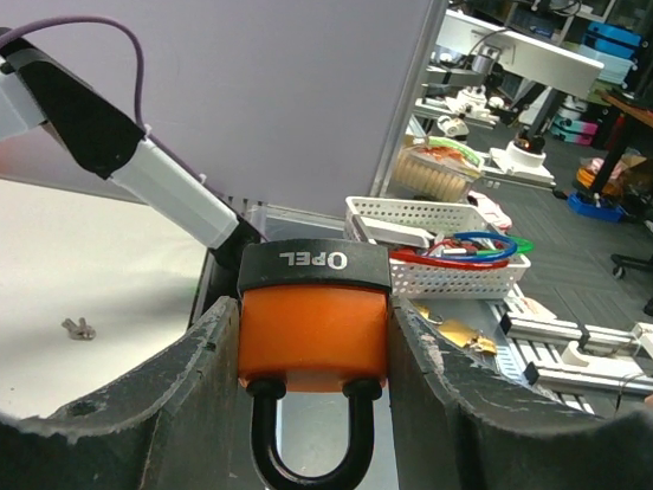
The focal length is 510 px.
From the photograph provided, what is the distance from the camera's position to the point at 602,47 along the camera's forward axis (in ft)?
14.478

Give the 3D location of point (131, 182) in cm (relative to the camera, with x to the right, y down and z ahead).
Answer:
(-19.8, -6.3, 51.6)

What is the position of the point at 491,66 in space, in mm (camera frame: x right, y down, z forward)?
(371, -400, 1144)

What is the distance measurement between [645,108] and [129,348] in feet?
12.740

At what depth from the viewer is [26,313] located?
0.646 meters

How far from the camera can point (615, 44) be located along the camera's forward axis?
4353 mm

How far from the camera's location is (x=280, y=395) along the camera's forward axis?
0.137m

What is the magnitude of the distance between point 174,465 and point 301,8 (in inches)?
34.77

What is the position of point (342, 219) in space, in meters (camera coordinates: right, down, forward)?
(0.033, -0.053, 1.067)

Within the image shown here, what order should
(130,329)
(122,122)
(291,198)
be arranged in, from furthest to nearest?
1. (291,198)
2. (130,329)
3. (122,122)

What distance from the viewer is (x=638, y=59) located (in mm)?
4374

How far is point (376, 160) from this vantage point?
1007mm

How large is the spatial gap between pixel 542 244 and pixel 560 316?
0.766 meters

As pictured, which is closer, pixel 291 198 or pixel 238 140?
pixel 238 140

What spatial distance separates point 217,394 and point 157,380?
0.022 metres

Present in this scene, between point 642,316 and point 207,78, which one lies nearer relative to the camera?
point 207,78

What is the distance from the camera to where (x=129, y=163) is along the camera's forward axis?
0.496m

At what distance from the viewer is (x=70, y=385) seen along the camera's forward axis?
0.573 metres

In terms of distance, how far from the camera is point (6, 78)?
391 mm

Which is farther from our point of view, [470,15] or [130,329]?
[470,15]

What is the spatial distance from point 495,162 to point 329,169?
2.192 ft

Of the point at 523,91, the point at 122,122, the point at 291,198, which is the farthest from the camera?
the point at 523,91

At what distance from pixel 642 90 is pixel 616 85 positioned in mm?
236
